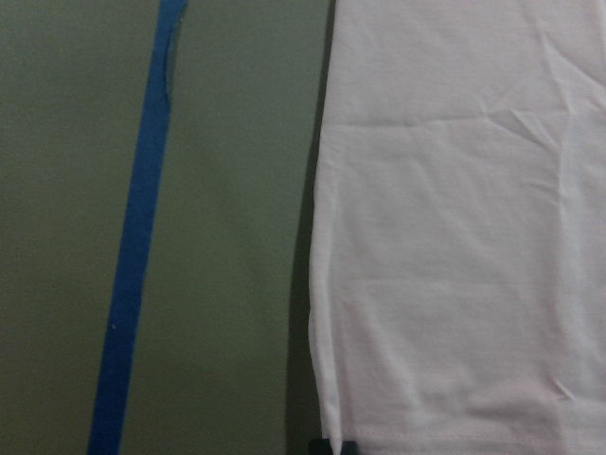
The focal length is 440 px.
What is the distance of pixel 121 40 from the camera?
0.548 ft

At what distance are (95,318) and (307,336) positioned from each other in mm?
76

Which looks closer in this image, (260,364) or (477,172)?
(260,364)

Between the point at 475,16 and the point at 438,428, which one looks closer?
the point at 438,428

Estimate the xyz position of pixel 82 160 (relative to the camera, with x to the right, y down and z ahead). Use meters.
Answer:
(-0.080, -0.025, 0.160)

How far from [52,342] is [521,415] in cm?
17.7

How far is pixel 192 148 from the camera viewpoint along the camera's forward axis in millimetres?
166

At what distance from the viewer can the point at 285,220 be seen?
0.551 ft

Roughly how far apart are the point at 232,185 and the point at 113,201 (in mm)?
43

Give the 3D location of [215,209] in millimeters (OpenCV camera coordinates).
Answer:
(-33, -8, 165)

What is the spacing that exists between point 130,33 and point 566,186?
7.40 inches

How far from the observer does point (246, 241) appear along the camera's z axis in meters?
0.165

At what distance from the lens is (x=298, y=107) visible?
0.175m

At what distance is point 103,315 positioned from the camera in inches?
6.10

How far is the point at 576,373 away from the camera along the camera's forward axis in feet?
0.583

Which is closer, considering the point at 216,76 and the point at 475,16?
the point at 216,76

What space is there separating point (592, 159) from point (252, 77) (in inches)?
5.88

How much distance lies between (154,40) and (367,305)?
0.131 meters

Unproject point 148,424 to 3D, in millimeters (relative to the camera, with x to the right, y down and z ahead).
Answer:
(-54, 67, 153)

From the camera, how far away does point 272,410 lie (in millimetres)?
159

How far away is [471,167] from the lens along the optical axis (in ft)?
0.599
